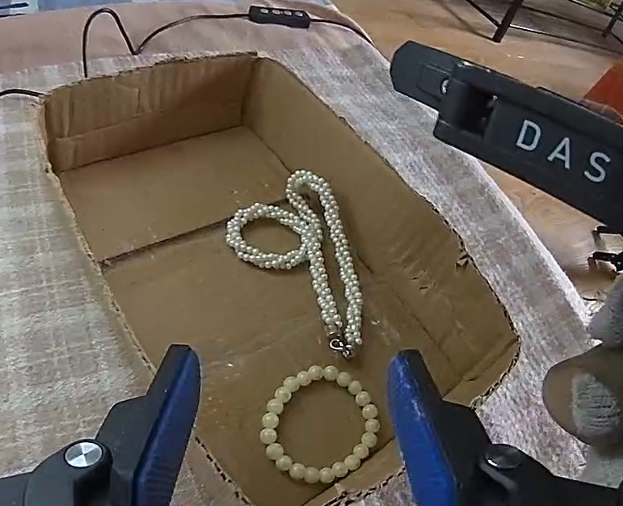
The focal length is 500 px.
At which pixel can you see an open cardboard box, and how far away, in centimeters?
(144,120), 30.4 centimeters

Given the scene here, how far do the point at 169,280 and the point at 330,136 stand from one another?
0.135 meters

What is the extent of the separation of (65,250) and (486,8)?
198.0 centimetres

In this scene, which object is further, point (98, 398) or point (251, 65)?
point (251, 65)

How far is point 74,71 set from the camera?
0.353 meters

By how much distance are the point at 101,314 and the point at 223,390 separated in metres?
0.076

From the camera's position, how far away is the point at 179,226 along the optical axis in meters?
0.288

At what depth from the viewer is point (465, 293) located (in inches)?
10.46

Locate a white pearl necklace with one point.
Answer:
(313, 250)

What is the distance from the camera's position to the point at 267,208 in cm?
30.7

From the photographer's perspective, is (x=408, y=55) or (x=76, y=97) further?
(x=76, y=97)

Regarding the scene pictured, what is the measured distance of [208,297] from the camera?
26.6cm

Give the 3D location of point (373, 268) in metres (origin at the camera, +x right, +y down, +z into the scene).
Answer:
(0.039, 0.010, 0.311)

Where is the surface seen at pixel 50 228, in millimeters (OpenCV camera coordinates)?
(-153, -14, 265)

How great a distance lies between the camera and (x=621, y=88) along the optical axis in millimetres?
1278

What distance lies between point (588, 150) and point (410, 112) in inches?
14.51

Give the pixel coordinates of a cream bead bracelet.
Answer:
[319, 433]

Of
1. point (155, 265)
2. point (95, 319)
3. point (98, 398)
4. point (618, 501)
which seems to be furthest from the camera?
point (155, 265)

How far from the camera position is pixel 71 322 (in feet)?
0.772

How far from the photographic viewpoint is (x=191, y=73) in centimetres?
30.4
